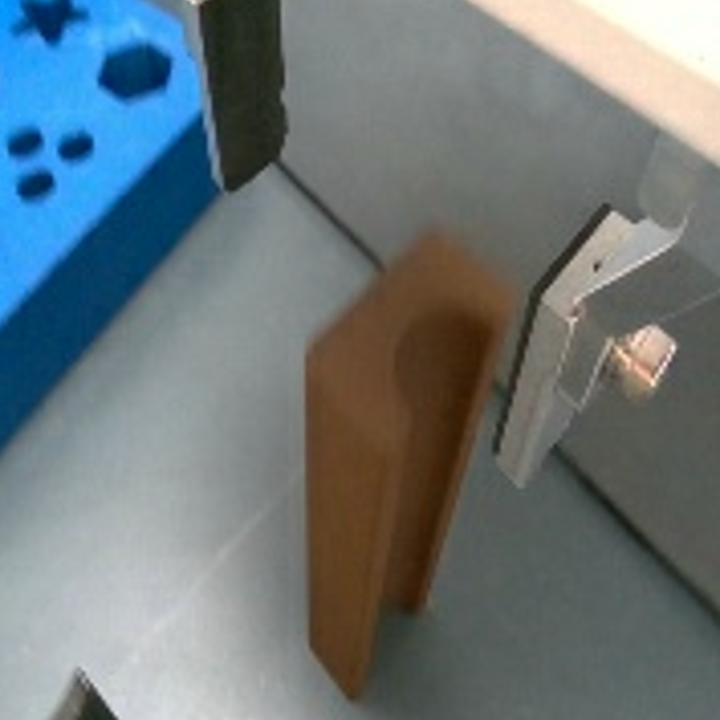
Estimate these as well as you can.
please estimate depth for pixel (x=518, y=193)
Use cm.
31.9
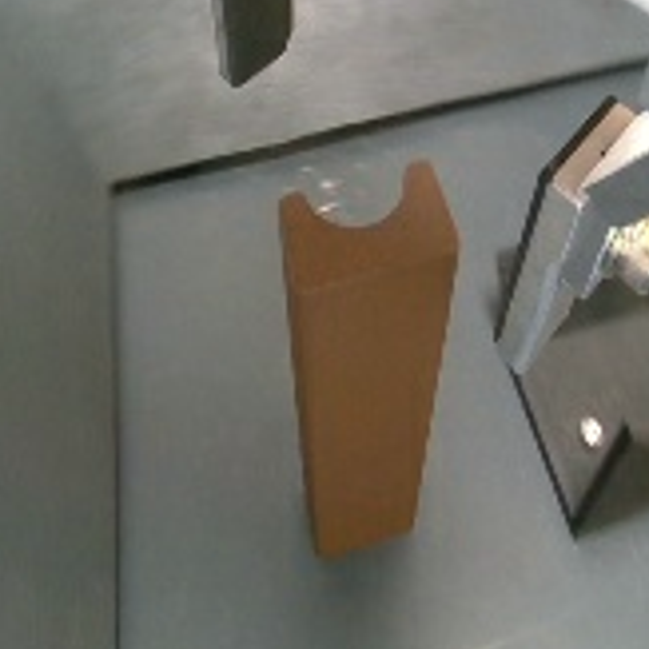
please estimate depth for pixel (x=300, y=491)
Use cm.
30.4
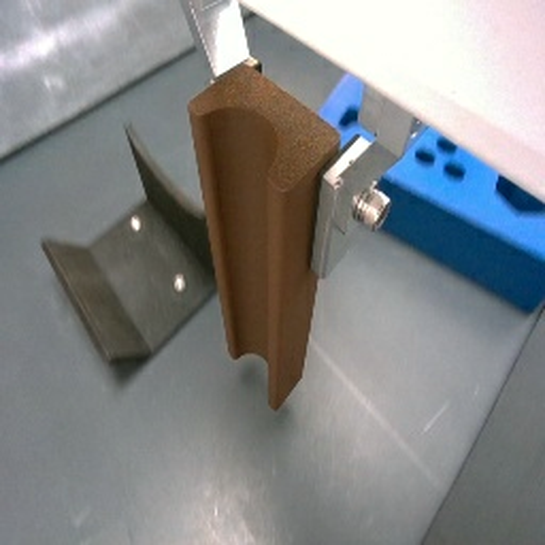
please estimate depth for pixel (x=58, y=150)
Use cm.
40.3
